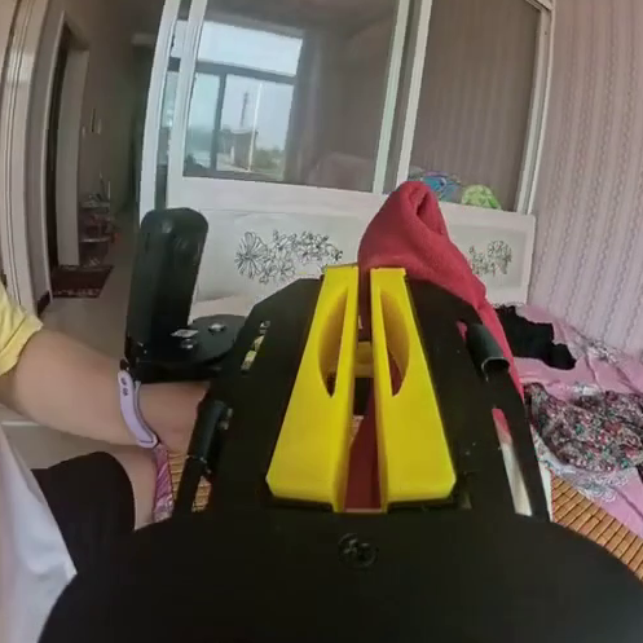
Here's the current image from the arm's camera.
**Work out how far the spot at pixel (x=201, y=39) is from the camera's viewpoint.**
~113.4 centimetres

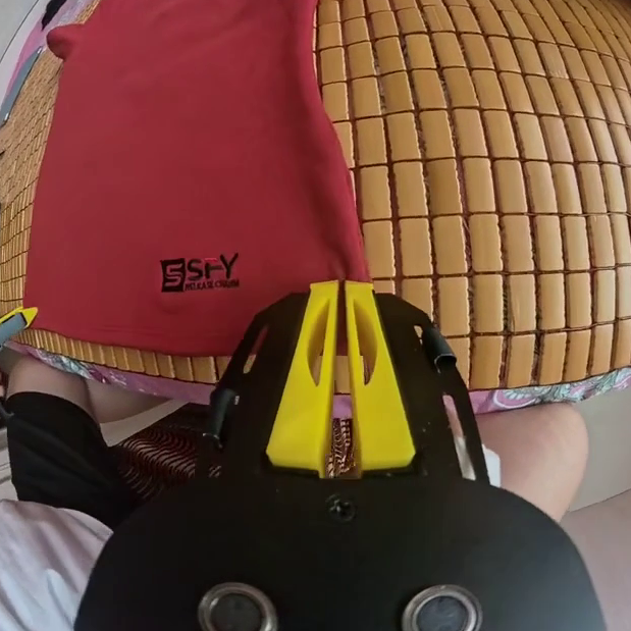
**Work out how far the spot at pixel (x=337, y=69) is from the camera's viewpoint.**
~18.3 centimetres

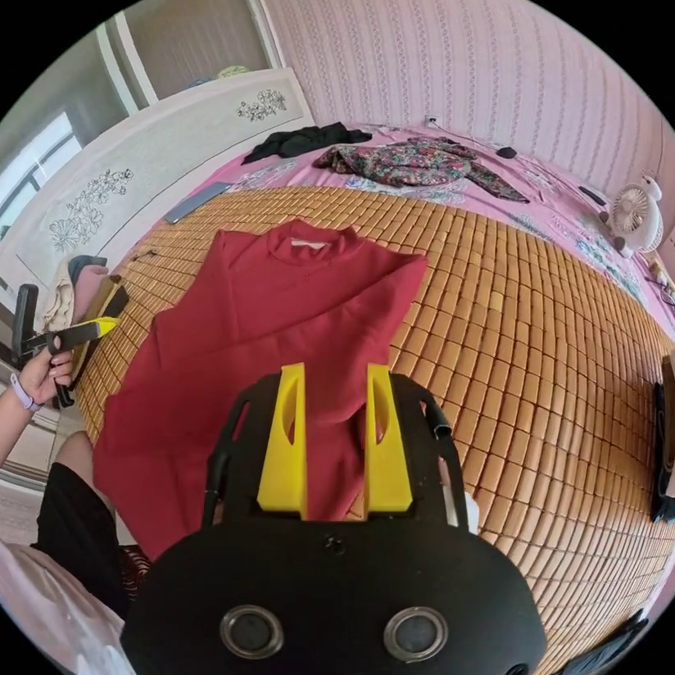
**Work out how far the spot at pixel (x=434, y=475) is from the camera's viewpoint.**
~5.9 centimetres

